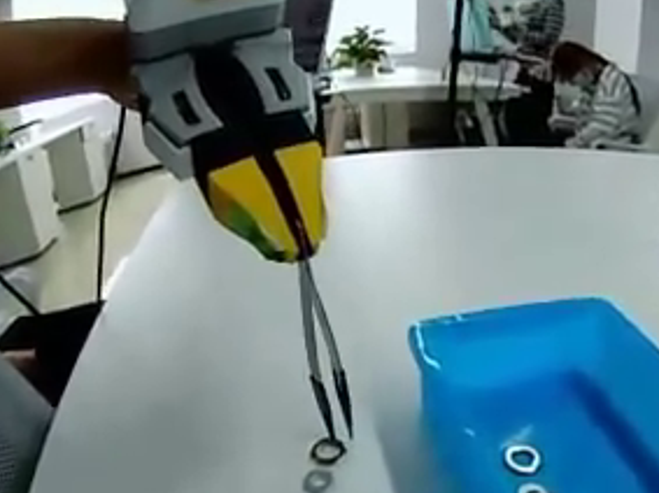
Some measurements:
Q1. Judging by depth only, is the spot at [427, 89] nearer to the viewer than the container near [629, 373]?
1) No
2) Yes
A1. 1

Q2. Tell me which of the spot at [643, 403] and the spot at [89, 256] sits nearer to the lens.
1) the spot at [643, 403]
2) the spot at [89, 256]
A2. 1

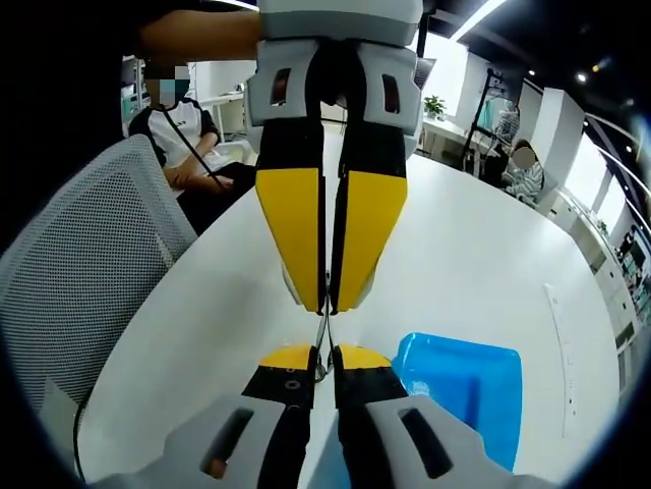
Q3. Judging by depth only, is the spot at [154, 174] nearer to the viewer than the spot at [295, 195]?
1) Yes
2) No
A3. 2

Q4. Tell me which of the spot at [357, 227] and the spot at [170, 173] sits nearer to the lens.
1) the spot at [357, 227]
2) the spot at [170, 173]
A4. 1

